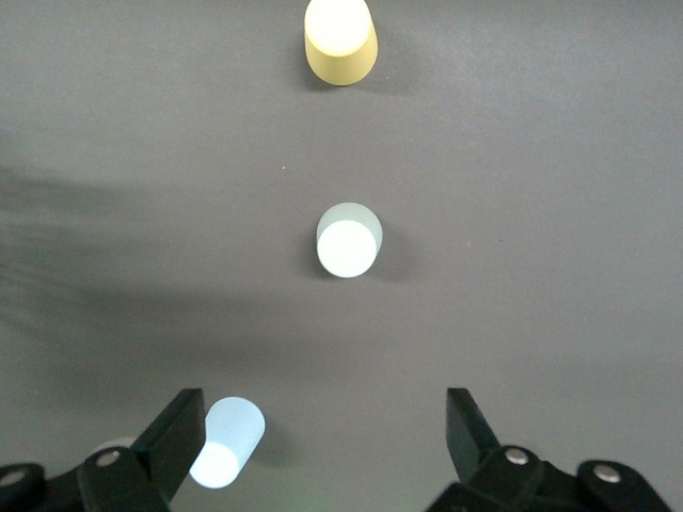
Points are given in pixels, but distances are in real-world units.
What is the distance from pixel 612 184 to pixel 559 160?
6.5 centimetres

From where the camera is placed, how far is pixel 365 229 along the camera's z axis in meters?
0.395

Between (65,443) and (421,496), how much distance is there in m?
0.480

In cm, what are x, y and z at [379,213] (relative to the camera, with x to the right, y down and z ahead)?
(4.0, -5.0, 46.9)

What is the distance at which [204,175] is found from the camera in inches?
18.43

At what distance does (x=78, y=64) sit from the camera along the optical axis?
44.9cm

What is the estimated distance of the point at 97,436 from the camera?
0.544m

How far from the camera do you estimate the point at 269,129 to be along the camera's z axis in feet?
1.494

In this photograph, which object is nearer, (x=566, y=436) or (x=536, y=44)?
(x=536, y=44)

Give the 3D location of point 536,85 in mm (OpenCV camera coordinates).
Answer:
(204, -183, 435)

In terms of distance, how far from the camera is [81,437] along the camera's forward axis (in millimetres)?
545

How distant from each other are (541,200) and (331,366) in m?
0.313

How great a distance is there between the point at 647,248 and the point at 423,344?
27.7 centimetres

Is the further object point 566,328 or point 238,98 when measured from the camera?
point 566,328

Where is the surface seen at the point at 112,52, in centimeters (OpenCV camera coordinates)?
(-25.2, -22.3, 44.5)

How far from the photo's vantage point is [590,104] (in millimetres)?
437

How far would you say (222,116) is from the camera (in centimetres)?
45.4

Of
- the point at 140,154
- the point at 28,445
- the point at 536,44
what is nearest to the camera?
the point at 536,44

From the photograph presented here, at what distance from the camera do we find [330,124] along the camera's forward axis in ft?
1.482

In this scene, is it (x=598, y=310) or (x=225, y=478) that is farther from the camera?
(x=598, y=310)

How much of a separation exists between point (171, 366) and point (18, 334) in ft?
0.650

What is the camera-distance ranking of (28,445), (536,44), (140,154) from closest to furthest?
1. (536,44)
2. (140,154)
3. (28,445)

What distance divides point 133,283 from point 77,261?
0.073 metres
